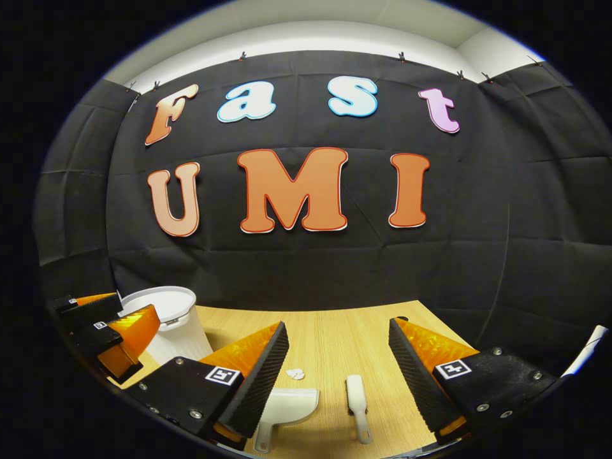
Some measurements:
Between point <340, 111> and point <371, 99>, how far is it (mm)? About 132 mm.
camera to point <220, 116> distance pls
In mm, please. About 544 mm.
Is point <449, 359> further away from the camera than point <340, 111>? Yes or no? No.
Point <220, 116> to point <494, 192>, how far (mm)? About 1084 mm.
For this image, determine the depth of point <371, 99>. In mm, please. About 529 mm.
